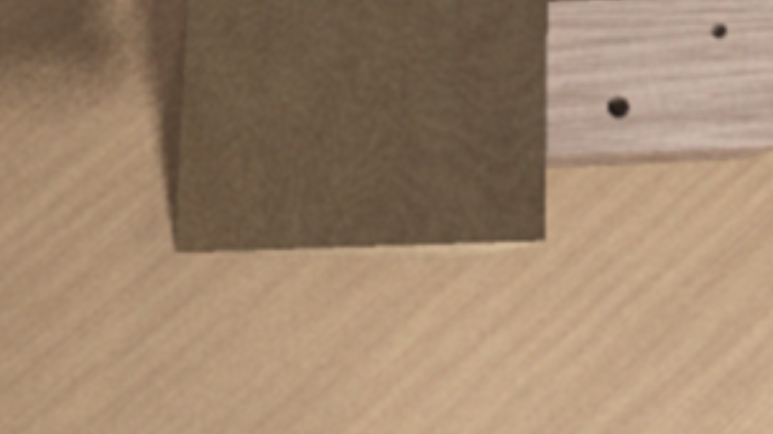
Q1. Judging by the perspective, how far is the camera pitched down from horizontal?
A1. 86°

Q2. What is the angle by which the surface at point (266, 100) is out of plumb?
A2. 27°

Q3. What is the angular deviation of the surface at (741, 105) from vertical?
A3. 90°

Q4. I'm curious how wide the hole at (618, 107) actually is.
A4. 0.7 cm

